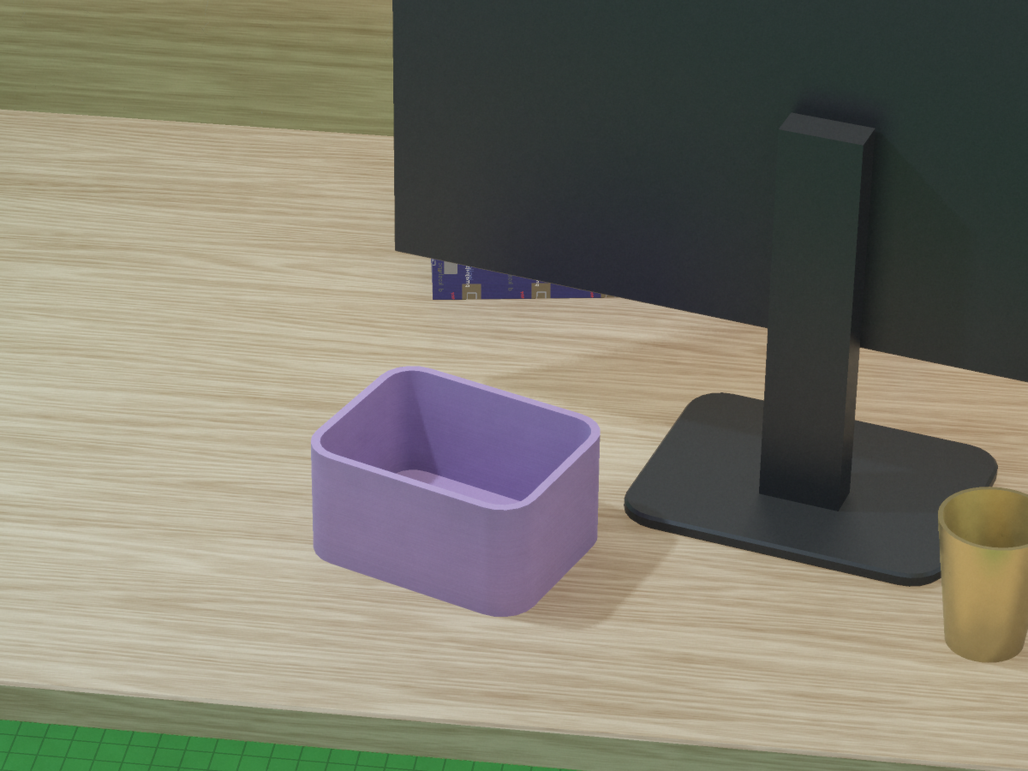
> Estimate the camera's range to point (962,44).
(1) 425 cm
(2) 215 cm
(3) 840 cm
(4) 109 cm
2
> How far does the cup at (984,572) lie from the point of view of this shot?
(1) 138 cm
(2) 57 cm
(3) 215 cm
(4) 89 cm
3
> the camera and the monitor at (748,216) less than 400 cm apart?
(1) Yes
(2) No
1
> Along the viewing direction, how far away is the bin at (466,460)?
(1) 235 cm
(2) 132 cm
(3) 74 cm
1
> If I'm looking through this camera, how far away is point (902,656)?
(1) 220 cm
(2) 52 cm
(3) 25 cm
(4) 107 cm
1
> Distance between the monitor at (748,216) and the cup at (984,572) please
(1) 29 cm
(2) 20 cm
1
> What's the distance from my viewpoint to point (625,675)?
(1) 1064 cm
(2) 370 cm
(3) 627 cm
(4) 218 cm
4
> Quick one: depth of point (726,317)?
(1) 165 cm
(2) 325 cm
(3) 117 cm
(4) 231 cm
4
